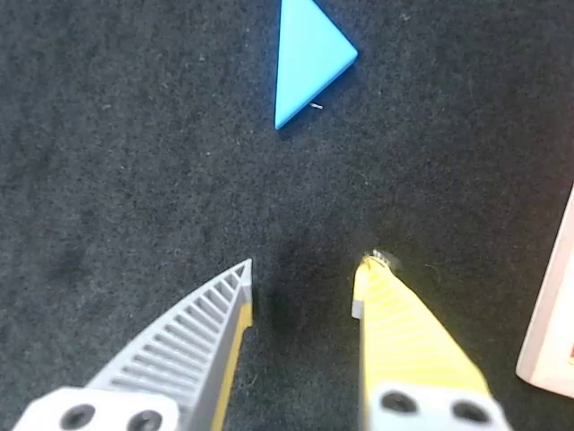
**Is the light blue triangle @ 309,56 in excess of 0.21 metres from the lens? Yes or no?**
no

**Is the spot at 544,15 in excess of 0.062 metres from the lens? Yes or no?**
yes

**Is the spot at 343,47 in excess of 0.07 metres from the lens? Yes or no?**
yes

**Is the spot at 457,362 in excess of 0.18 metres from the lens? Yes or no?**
no

